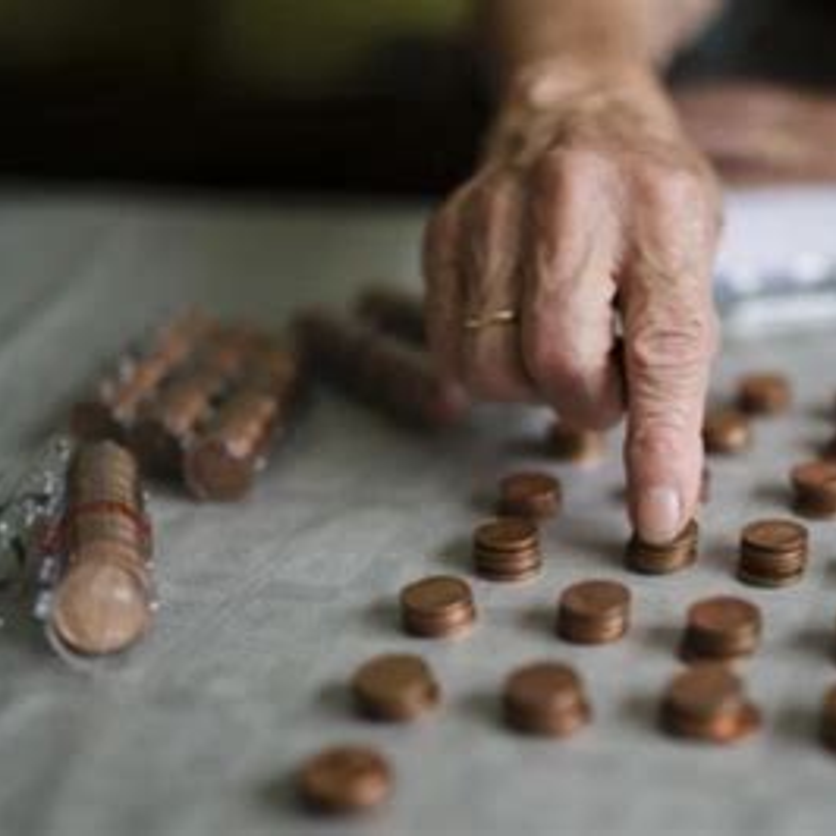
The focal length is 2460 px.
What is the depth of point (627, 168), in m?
0.58
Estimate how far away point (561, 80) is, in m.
0.65
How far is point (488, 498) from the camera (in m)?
0.60
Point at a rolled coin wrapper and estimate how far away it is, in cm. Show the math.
Pixel: (102, 557)
Edges: (92, 658), (108, 441)
Span in the image = sqrt((108 - 92)**2 + (658 - 441)**2) = 218 px
Actual span ~ 4.6 cm
Depth = focal length * actual span / span in the image = 2460 * 4.6 / 218 = 51.9 cm
